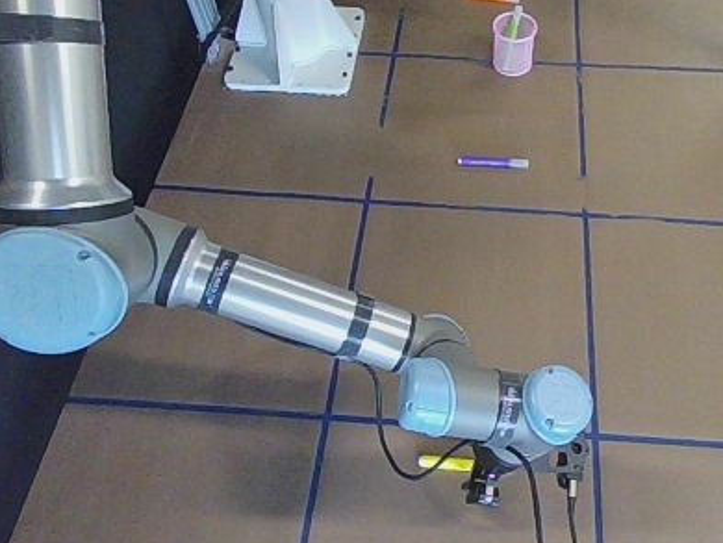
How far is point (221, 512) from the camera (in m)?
0.950
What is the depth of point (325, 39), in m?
1.438
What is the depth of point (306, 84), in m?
1.414
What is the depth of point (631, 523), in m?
0.940
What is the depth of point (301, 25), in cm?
136.4
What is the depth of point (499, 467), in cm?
82.4
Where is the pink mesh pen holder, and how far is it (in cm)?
(512, 45), 141.1 cm
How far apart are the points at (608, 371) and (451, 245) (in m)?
0.341
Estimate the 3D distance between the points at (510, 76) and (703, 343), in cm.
67.4
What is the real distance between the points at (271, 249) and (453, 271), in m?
0.321
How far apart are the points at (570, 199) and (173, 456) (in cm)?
77.7
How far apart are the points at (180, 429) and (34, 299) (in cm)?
50.9
